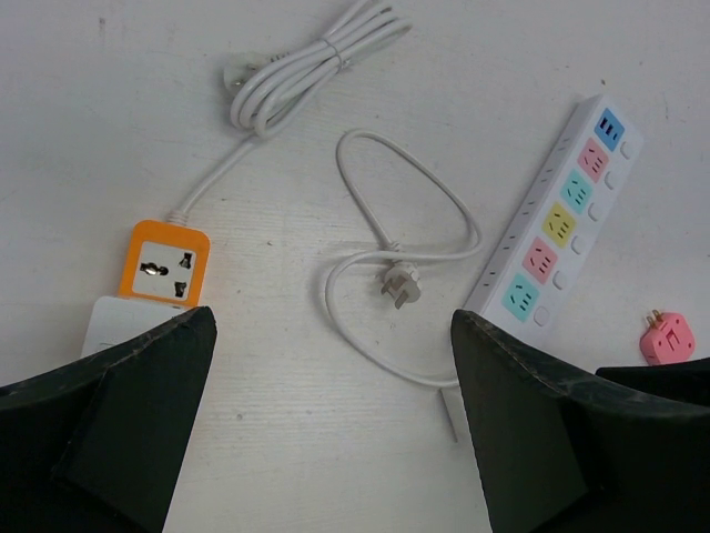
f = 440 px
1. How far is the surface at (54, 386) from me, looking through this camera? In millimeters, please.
About 81 millimeters.
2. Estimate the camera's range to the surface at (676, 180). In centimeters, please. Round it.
The camera is 53 centimeters from the surface at (676, 180).
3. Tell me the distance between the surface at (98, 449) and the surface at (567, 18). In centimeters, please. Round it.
About 57 centimeters, straight-line.
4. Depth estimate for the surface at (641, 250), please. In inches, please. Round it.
Estimated at 20 inches.
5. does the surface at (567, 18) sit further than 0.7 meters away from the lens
No.
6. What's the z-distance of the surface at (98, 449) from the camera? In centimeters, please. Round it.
The camera is 8 centimeters from the surface at (98, 449).
